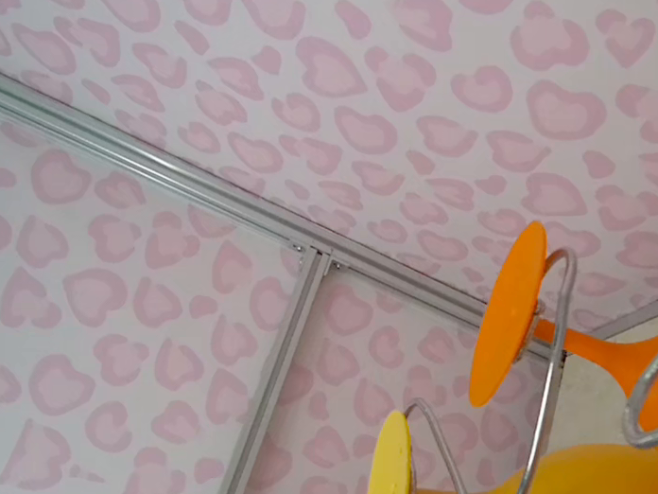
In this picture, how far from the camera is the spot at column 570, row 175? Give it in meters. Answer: Approx. 0.642 m.
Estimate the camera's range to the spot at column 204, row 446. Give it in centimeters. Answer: Approx. 82.6 cm.
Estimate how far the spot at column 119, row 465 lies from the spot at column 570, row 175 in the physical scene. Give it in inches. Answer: Approx. 24.6 in.
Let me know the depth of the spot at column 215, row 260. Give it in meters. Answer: Approx. 0.912 m.
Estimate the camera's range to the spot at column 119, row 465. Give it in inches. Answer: Approx. 31.6 in.
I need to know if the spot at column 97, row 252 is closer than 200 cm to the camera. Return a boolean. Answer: True
